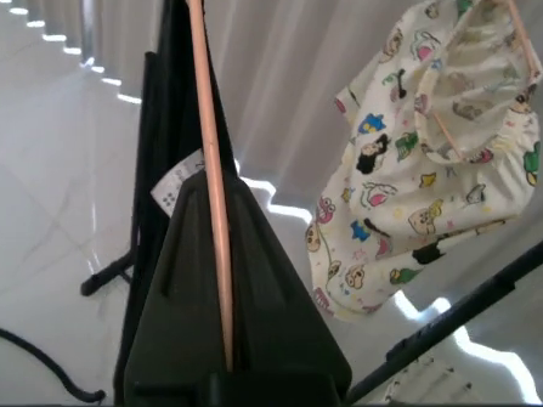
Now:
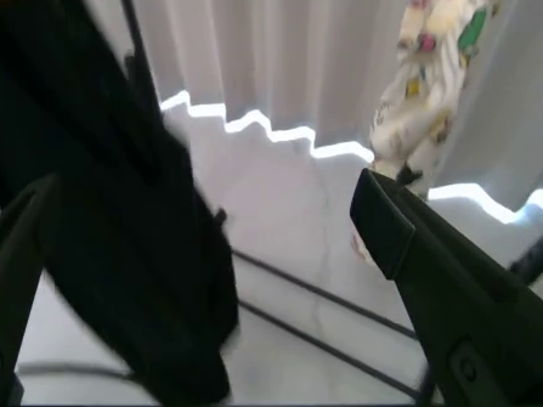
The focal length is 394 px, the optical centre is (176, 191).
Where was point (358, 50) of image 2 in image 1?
[337, 128]
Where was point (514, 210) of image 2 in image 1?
[420, 310]
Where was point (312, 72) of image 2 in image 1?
[293, 132]
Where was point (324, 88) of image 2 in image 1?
[298, 150]
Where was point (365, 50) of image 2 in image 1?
[342, 130]
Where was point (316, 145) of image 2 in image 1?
[274, 197]
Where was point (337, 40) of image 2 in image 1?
[322, 113]
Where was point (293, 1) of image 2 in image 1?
[297, 66]
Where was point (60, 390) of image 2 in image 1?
out of view
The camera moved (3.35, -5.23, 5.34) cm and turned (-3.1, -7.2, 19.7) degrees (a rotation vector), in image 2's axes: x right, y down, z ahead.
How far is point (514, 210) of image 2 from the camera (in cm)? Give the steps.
Same point in image 1: (420, 310)
Lens distortion: too large to triangulate
Depth: about 117.7 cm
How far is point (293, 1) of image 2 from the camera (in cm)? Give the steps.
Same point in image 1: (297, 66)
Lens distortion: small
Without the rotation = (297, 66) rotated by (3.1, 7.2, -19.7) degrees = (299, -8)
Shift in y = -8 - 1 = -9 px, too small to triangulate
Depth: about 119.5 cm
